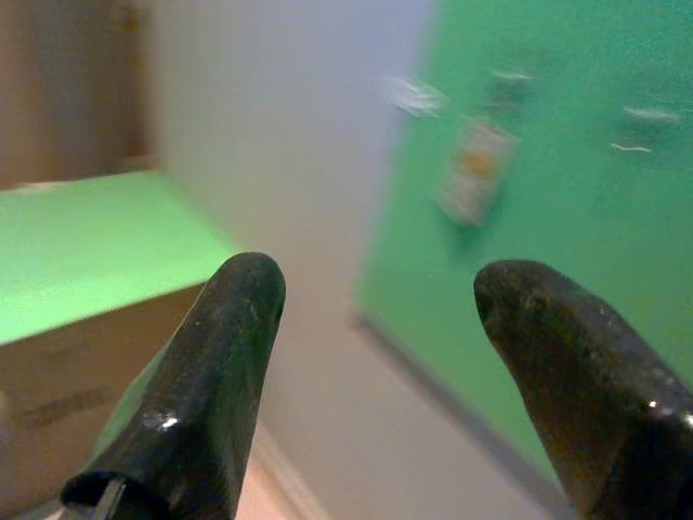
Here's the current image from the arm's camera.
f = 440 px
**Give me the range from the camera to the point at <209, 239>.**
Depth: 84.0 centimetres.

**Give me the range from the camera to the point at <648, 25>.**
Depth: 25.5 centimetres.

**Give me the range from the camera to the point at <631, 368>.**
Depth: 6.2 centimetres.

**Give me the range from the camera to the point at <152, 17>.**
Depth: 80.8 centimetres.

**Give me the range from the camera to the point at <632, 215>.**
Depth: 28.8 centimetres.

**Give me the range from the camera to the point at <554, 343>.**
Depth: 7.3 centimetres.

